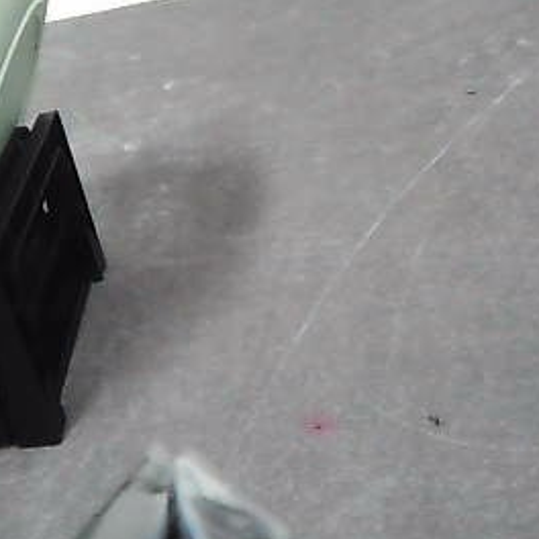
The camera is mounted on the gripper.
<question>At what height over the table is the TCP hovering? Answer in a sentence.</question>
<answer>The drop is 4.7 inches.</answer>
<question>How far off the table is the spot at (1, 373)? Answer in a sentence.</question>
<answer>It's 1.3 inches up.</answer>
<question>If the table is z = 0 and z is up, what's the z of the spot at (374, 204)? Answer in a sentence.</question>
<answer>Its height is 0.0 inches.</answer>
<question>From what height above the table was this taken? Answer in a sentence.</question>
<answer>The camera is at 8.4 inches.</answer>
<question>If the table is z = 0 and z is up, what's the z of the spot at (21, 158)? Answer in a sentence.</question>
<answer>It's 3.3 inches up.</answer>
